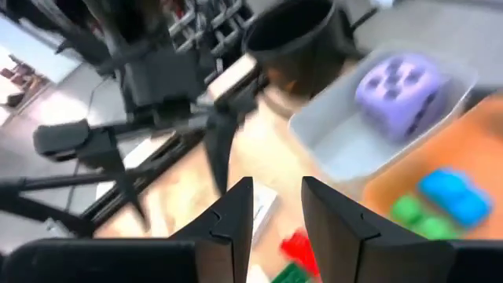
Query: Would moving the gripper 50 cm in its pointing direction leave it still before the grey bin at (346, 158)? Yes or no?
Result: no
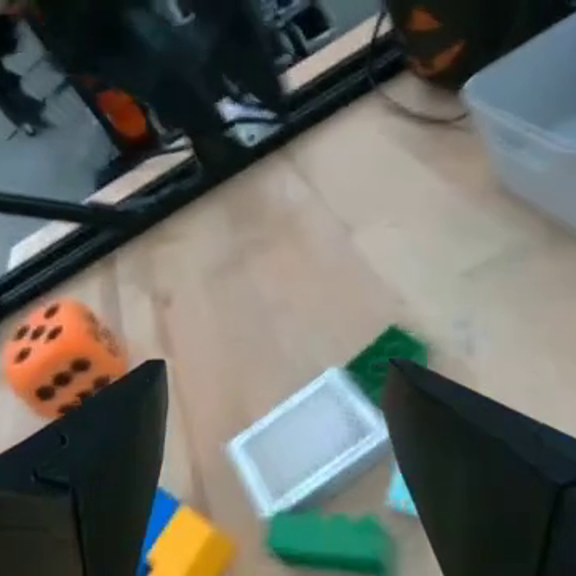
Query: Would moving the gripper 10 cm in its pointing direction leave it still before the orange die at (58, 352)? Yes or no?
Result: yes
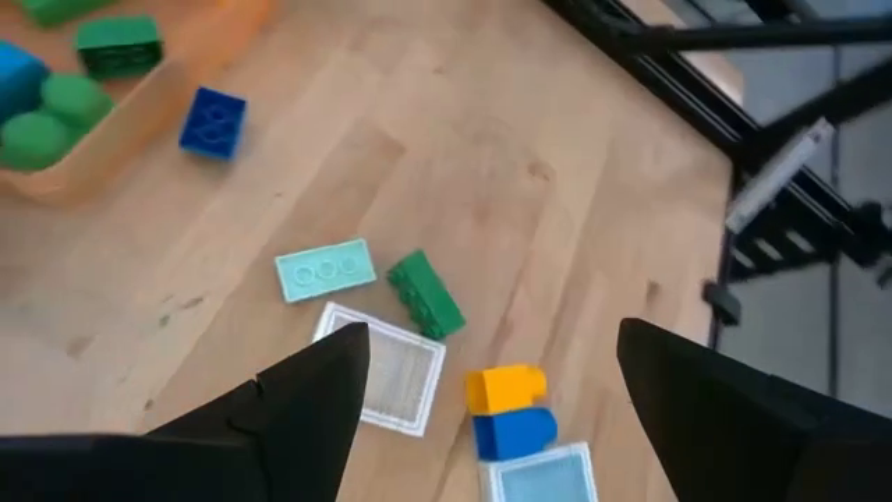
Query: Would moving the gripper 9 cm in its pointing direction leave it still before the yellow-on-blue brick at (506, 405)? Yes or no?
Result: yes
